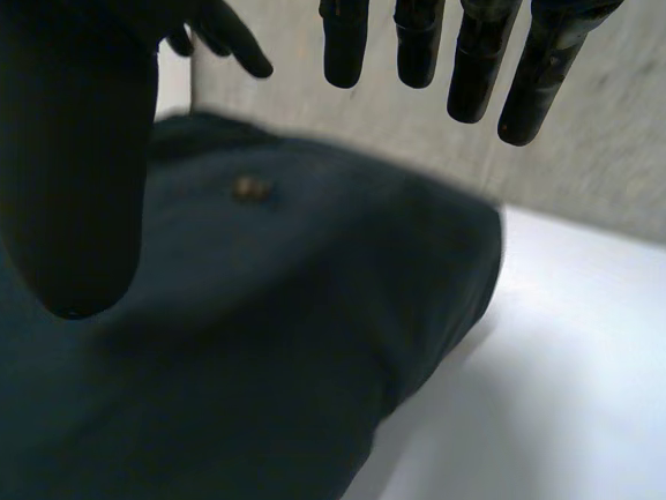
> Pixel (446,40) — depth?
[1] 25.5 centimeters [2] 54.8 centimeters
[2] 54.8 centimeters
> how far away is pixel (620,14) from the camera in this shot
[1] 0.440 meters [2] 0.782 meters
[1] 0.440 meters
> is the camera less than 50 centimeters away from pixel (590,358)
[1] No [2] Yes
[2] Yes
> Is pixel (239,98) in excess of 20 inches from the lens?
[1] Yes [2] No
[1] Yes
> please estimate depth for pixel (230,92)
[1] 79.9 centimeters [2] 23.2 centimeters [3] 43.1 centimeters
[1] 79.9 centimeters
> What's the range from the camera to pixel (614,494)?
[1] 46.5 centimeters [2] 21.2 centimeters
[2] 21.2 centimeters
